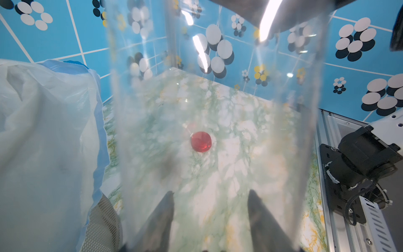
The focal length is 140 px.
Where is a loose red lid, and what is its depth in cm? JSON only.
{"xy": [201, 141], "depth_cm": 43.1}
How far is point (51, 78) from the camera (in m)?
0.147
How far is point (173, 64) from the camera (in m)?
0.838
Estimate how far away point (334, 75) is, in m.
0.534
